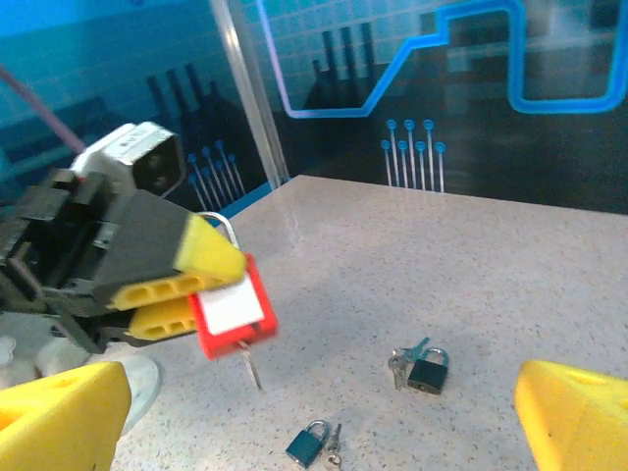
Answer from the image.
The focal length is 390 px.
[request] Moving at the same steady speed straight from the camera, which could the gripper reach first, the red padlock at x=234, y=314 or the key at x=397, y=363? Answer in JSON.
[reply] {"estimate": "the red padlock"}
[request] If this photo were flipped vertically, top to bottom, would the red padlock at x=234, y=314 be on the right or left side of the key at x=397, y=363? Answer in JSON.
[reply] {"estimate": "left"}
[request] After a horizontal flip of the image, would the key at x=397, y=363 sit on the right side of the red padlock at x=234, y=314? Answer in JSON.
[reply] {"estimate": "no"}
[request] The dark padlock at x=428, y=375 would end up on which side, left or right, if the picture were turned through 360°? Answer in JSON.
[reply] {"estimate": "right"}
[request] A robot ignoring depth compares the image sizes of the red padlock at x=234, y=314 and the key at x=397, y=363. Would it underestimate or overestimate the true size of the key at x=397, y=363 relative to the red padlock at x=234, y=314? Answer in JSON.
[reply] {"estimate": "underestimate"}
